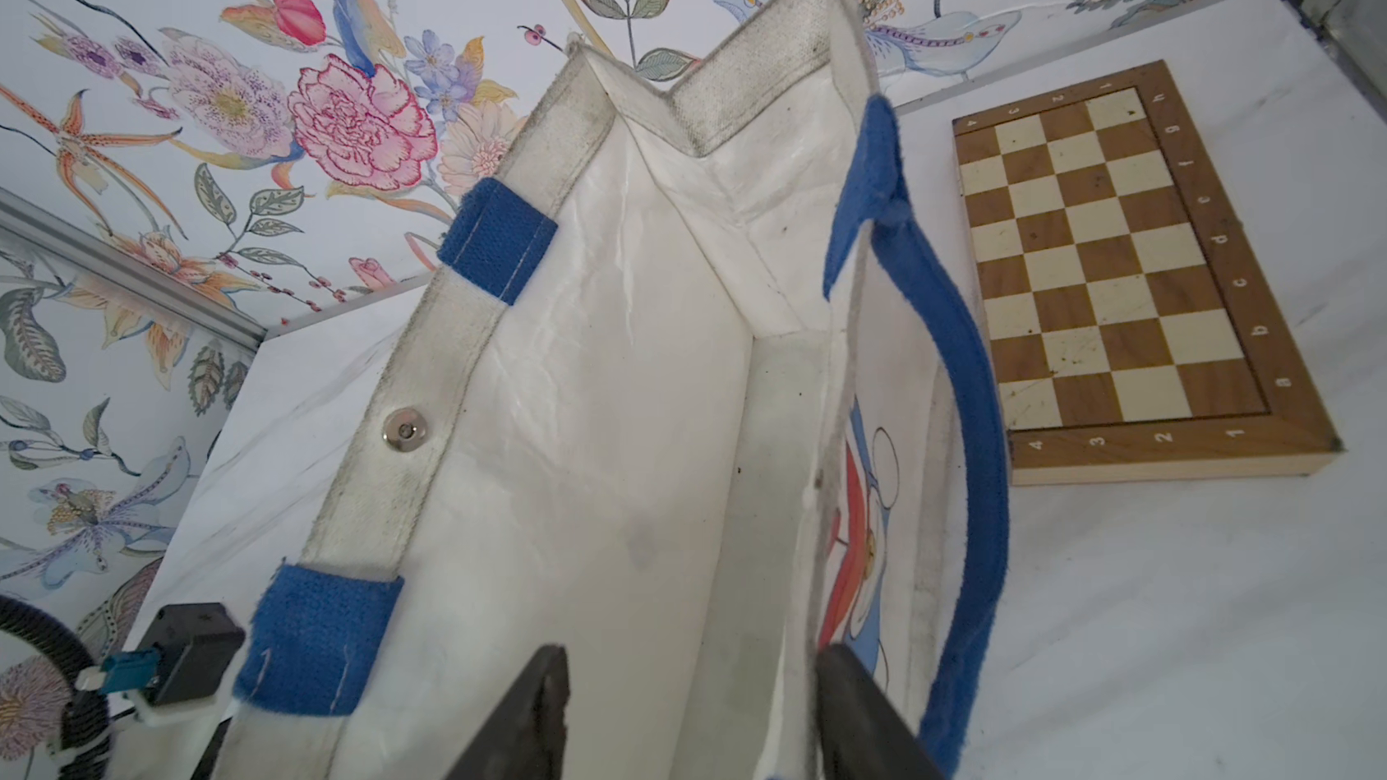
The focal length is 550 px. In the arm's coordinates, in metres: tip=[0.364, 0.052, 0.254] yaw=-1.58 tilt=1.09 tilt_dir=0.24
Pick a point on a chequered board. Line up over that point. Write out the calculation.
Chequered board: pixel (1114, 339)
Where the gripper would land: (889, 724)
Offset right in the picture ≈ 0.146 m
Offset up in the picture ≈ 0.157 m
Picture right, in the arm's axes = (cos(yaw), sin(yaw)) = (cos(-1.58), sin(-1.58)) = (-0.009, -1.000)
Picture up, in the arm's axes = (-sin(yaw), cos(yaw)) = (1.000, -0.009)
Move = offset right × picture right + offset up × picture up = 0.146 × (-0.009, -1.000) + 0.157 × (1.000, -0.009) = (0.156, -0.147) m
Target = tip + move = (0.364, 0.052) + (0.156, -0.147) = (0.520, -0.095) m
Distance to move = √(0.156² + (-0.147)²) = 0.214 m
Lined up before moving (within 0.02 m)? 0.214 ≥ 0.02, so no
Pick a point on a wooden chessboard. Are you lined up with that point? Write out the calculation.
Wooden chessboard: pixel (1153, 380)
Where the gripper would land: (889, 724)
Offset right in the picture ≈ 0.153 m
Offset up in the picture ≈ 0.132 m
Picture right, in the arm's axes = (cos(yaw), sin(yaw)) = (cos(-1.58), sin(-1.58)) = (-0.009, -1.000)
Picture up, in the arm's axes = (-sin(yaw), cos(yaw)) = (1.000, -0.009)
Move = offset right × picture right + offset up × picture up = 0.153 × (-0.009, -1.000) + 0.132 × (1.000, -0.009) = (0.131, -0.154) m
Target = tip + move = (0.364, 0.052) + (0.131, -0.154) = (0.495, -0.102) m
Distance to move = √(0.131² + (-0.154)²) = 0.202 m
Lined up (within 0.02 m)? 0.202 ≥ 0.02, so no
